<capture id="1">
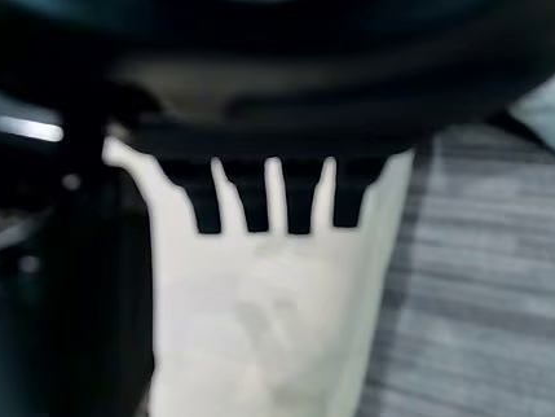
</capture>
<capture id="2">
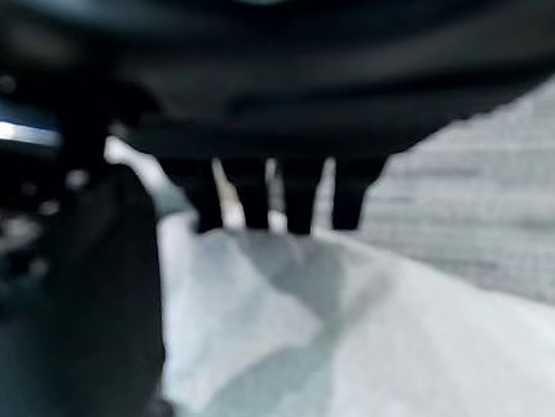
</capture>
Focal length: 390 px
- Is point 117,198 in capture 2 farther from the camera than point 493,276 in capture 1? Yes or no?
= no
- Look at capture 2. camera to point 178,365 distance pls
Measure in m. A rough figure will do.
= 0.13
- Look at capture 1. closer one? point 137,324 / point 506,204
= point 137,324
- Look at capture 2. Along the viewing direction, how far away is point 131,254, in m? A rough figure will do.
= 0.08
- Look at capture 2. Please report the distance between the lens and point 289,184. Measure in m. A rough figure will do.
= 0.11
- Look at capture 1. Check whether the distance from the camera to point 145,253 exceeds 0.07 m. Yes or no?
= yes
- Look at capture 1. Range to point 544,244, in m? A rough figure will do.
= 0.56
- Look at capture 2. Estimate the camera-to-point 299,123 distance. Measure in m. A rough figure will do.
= 0.07
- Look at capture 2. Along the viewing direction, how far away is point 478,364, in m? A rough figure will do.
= 0.16
